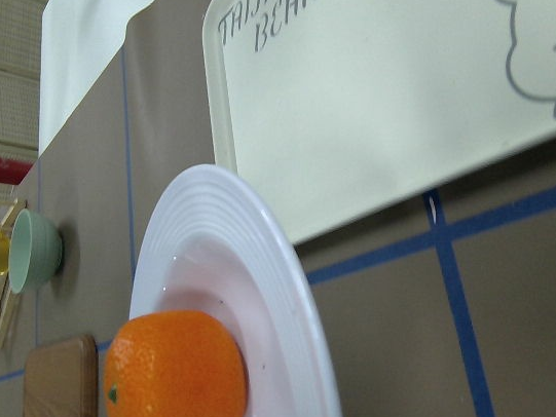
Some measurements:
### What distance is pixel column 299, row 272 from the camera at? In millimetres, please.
I'd estimate 122 millimetres.

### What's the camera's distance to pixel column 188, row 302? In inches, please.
Roughly 9.4 inches.

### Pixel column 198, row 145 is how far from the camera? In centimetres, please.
It's roughly 48.4 centimetres from the lens.

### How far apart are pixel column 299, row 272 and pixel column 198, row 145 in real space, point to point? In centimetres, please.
Roughly 38.1 centimetres.

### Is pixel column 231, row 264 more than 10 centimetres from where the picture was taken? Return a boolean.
True

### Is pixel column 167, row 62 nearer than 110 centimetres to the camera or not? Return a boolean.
True

